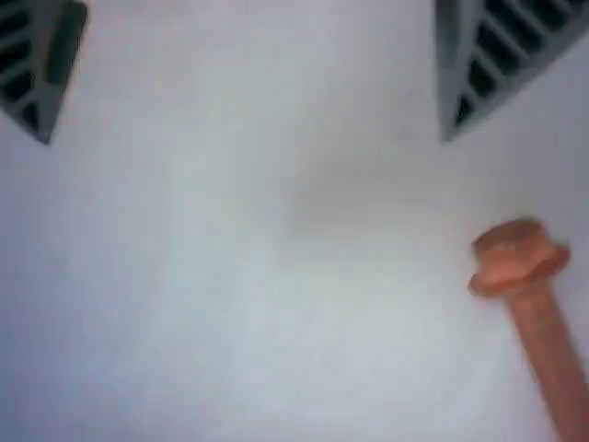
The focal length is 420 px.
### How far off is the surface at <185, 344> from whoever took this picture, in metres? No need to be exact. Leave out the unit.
0.17

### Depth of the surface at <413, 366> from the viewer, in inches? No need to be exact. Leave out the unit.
7

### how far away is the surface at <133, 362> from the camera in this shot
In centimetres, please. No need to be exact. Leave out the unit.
17

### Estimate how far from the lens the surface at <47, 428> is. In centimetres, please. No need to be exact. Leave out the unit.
17

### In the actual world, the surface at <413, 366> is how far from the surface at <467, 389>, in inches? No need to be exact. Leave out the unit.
1

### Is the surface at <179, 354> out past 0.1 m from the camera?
yes

